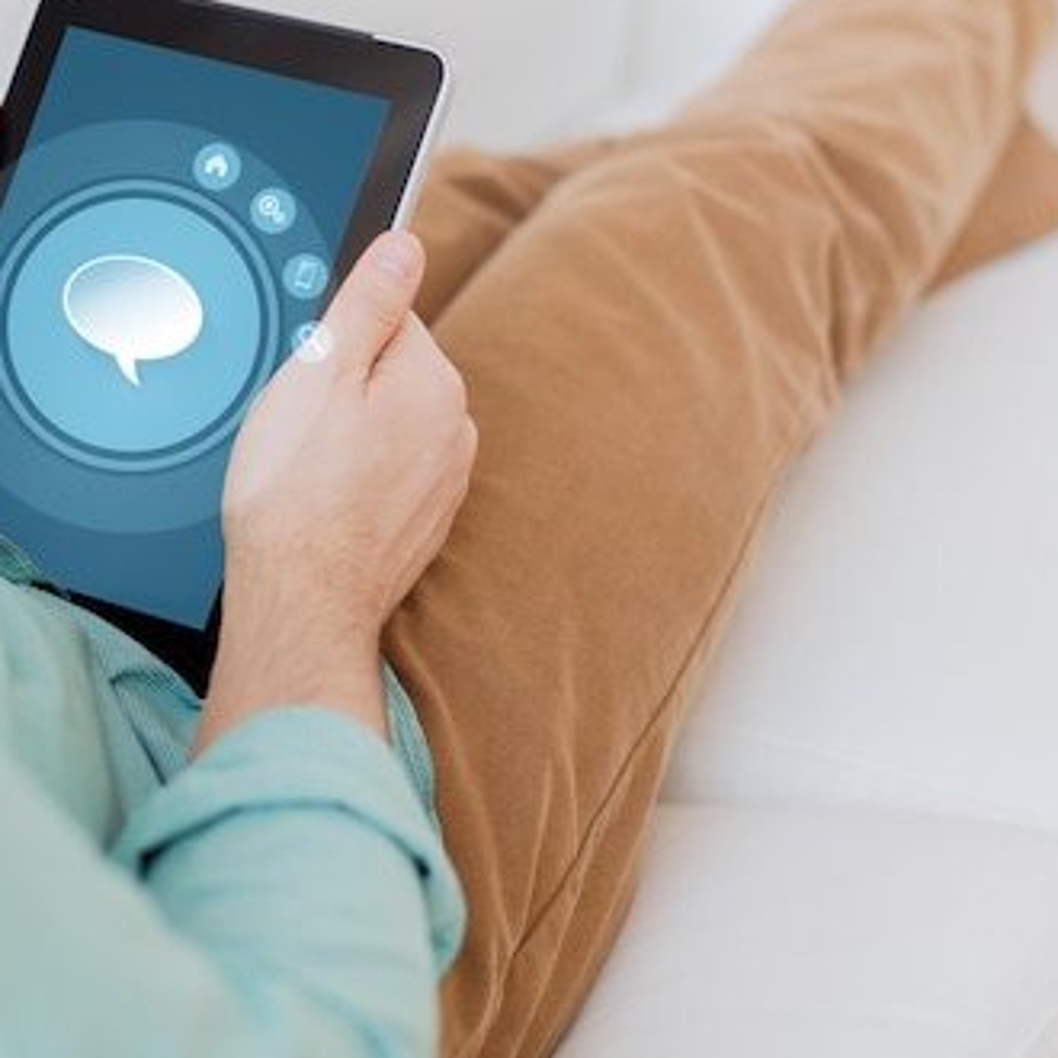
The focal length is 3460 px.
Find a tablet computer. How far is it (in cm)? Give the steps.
Pixel: (145, 280)
Edges: (24, 543), (267, 17)
Apparent size = √((267 - 24)² + (543 - 17)²) = 579 px
Real size ≈ 19.0 cm
Distance from the camera = focal length × real size / apparent size = 3460 × 19.0 / 579 = 113.5 cm
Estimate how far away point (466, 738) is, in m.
1.100
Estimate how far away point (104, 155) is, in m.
1.149
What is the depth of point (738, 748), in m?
1.239
